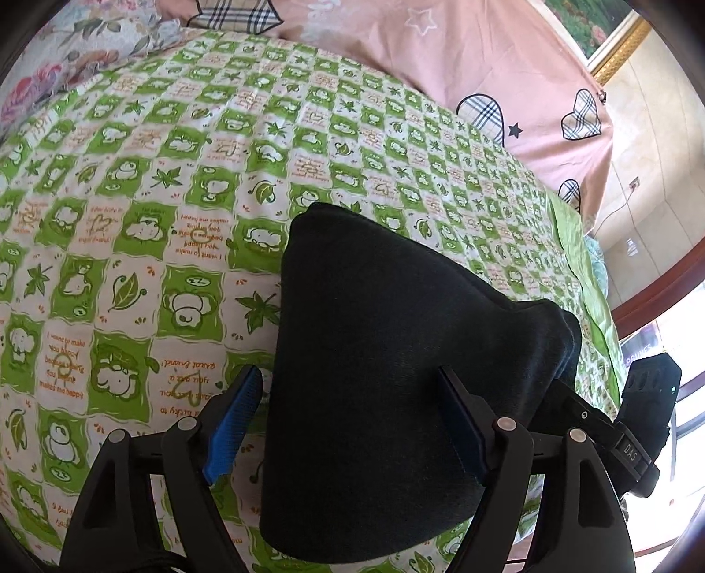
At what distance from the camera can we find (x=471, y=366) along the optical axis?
0.128 metres

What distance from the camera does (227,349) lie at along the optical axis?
13.4cm

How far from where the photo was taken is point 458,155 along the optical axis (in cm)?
40.7

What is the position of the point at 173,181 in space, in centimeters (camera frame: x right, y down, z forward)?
(-13.1, -8.6, 16.1)

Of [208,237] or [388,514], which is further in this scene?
[208,237]

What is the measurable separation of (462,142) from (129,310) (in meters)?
0.553

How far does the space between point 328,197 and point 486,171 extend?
38.6 centimetres

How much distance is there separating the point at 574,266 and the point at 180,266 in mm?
808

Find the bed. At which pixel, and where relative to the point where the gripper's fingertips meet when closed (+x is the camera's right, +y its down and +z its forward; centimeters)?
[185, 185], offset (-12.0, -11.7, 3.4)

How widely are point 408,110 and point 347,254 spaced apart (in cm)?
38.4

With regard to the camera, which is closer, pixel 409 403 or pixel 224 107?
pixel 409 403

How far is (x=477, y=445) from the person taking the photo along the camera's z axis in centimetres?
6.6

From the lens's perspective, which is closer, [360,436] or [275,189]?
[360,436]

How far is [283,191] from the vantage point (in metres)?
0.206

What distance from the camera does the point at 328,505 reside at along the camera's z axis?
0.260ft

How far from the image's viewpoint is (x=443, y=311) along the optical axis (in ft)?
0.441

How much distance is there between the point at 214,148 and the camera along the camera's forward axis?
0.621 ft

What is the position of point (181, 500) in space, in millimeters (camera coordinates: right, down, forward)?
(-38, 47, 40)
